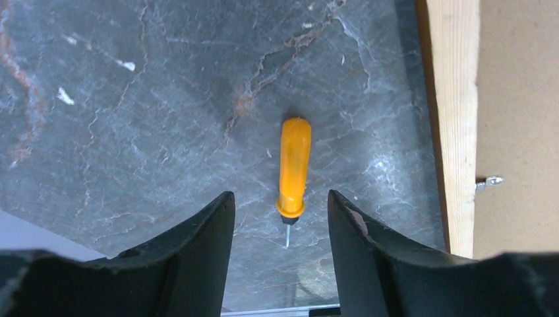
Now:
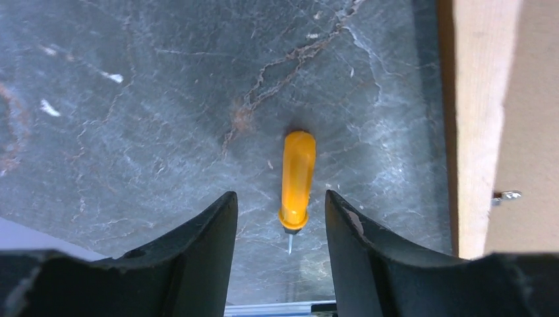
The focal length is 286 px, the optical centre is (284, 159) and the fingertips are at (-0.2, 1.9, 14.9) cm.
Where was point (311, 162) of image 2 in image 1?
[307, 148]
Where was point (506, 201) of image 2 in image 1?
[490, 186]
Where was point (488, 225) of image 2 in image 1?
[475, 211]
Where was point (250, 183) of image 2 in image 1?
[249, 172]
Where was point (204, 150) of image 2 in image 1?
[207, 138]
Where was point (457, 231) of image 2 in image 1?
[446, 221]
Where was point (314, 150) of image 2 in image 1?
[310, 137]
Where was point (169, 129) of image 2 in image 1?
[175, 116]
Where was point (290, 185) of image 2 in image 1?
[288, 173]
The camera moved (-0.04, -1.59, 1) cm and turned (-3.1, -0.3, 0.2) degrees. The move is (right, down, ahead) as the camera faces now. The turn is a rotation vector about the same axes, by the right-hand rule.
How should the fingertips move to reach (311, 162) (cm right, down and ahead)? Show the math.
Match in image 1: (307, 148)
Lens distortion: small
Corrected for the turn = (307, 148) rotated by (3.1, 0.3, -0.2) degrees = (309, 132)
Disparity in y = 132 - 162 = -30 px
Pixels from centre = 132 - 159 = -27 px
Depth = (focal length * move down - pixels from centre * move ahead) / disparity = (286 * (-1.59) - (-27) * 1) / (-30) = (-454.74 - (-27)) / (-30) = -427.74 / (-30) = 14.3 cm
Right of the camera = (x - centre x) * depth / focal length = (311 - 284) * 14.3 / 286 = 1.4 cm
Down from the camera = (y - centre y) * depth / focal length = (162 - 159) * 14.3 / 286 = 0.2 cm
Offset = (right, down, depth) - fingertips = (1.4, 0.2, 14.3) - (-0.2, 1.9, 14.9) = (1.6, -1.7, -0.6) cm
Would the fingertips close on that exact spot? maybe
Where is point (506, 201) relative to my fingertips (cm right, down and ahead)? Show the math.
Match in image 1: (490, 186)
Lens distortion: small
Corrected for the turn = (490, 186) rotated by (3.1, 0.3, -0.2) degrees = (492, 170)
Disparity in y = 170 - 201 = -31 px
Pixels from centre = 170 - 159 = 11 px
Depth = (focal length * move down - pixels from centre * move ahead) / disparity = (286 * (-1.59) - 11 * 1) / (-31) = (-454.74 - 11) / (-31) = -465.74 / (-31) = 15.0 cm
Right of the camera ~ 11.8 cm
Down from the camera ~ 2.2 cm
Offset = (right, down, depth) - fingertips = (11.8, 2.2, 15.0) - (-0.2, 1.9, 14.9) = (12.0, 0.3, 0.1) cm
Would the fingertips close on that exact spot? no
